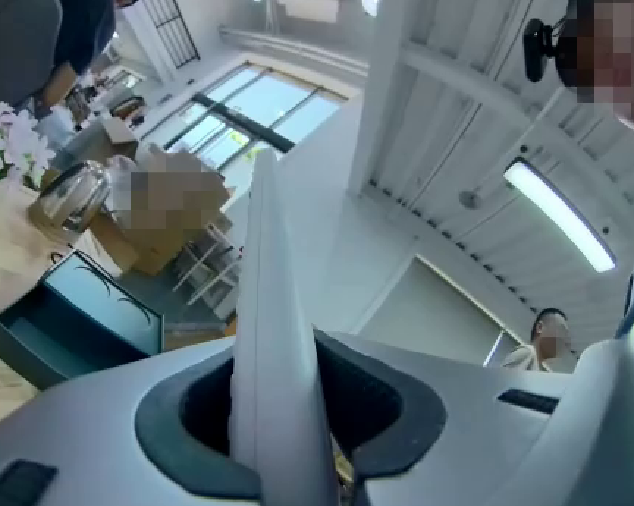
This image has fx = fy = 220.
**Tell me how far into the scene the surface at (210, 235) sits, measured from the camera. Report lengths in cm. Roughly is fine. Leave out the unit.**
209

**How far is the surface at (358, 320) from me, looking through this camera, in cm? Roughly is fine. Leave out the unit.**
272

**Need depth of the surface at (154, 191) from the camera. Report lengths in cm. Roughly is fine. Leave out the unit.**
157

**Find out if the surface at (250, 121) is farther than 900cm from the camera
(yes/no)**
No.

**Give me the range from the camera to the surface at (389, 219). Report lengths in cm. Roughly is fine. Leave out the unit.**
309

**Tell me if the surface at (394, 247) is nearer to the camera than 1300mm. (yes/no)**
No.

